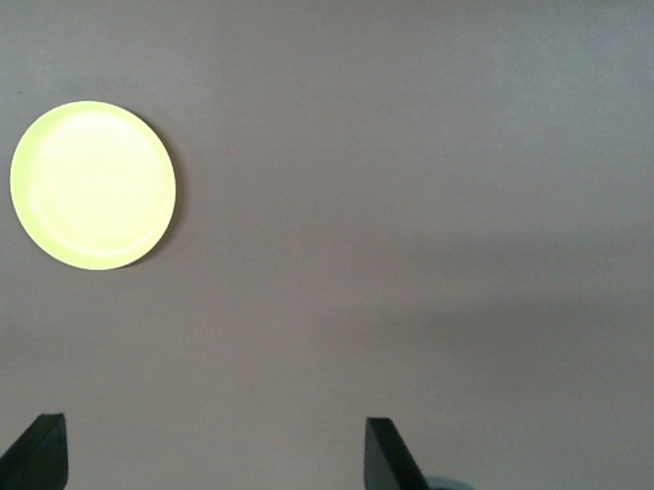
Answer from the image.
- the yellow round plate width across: 0.18 m.
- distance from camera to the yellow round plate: 0.57 m.
